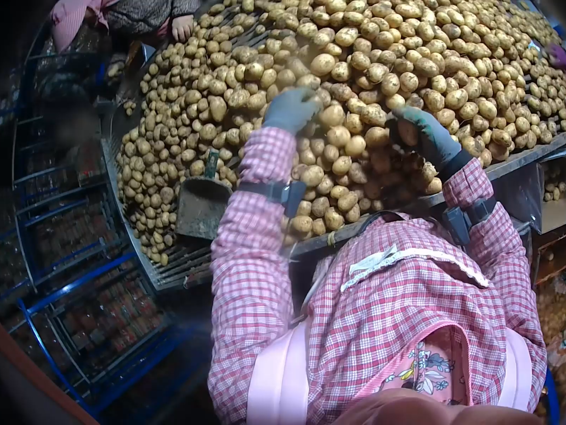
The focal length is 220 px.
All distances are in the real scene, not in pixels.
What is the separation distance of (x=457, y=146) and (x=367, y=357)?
35.8 centimetres

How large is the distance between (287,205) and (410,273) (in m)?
0.267

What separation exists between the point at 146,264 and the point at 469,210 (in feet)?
4.503

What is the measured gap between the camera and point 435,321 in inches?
4.95

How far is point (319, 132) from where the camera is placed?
1.742 feet

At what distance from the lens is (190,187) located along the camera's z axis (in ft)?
2.146

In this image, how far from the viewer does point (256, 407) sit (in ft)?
0.439

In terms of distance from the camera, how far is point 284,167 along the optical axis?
1.182ft

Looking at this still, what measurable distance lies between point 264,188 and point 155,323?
166.94 inches

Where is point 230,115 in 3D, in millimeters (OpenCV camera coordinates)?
(-159, -289, 589)

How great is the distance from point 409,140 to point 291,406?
17.01 inches

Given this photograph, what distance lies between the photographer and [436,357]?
0.401ft

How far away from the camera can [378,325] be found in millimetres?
153

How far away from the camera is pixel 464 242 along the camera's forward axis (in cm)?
27.7

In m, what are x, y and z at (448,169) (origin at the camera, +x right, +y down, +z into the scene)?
(0.298, -0.084, 0.305)

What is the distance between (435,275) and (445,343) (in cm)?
6.8

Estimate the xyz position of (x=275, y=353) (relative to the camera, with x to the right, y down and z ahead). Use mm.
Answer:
(-10, 143, 189)

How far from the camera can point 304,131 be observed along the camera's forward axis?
488 mm
